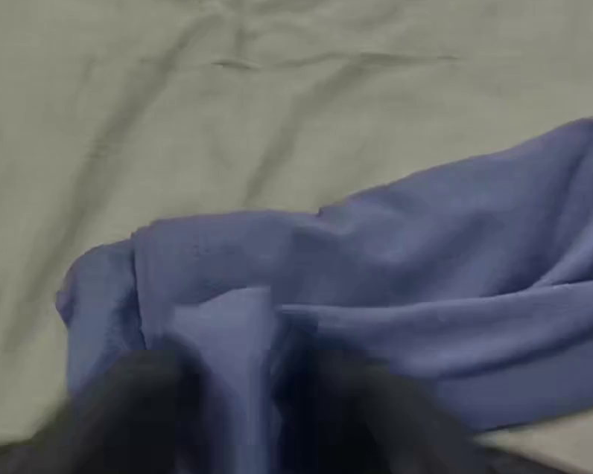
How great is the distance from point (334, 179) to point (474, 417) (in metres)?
0.10

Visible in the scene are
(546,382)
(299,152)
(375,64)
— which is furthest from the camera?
(375,64)

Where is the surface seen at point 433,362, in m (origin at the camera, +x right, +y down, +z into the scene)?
(0.041, 0.039, 0.122)

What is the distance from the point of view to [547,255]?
13.9 cm

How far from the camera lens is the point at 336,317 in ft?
0.40

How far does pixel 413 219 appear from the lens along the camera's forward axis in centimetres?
14.5

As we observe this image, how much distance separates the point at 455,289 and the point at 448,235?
1.8 centimetres

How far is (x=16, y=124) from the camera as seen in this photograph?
19.5 cm

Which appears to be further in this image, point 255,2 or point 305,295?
point 255,2

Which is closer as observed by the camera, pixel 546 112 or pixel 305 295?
pixel 305 295

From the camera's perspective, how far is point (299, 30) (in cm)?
23.5

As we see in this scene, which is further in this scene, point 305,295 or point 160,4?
point 160,4

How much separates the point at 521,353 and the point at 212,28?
0.24 metres

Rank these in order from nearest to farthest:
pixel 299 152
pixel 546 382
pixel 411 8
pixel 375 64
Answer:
pixel 546 382, pixel 299 152, pixel 375 64, pixel 411 8

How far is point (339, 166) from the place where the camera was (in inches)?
6.92

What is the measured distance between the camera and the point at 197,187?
0.559 ft

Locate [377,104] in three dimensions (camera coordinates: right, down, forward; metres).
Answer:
(0.040, -0.063, 0.197)

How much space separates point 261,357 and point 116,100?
0.17 meters

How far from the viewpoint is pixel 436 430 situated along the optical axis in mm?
73

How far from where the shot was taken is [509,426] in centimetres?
12.1

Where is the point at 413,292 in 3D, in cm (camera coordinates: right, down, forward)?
(3.7, 1.9, 13.4)

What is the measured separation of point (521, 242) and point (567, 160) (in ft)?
0.15

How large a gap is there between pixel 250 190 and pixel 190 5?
176 mm
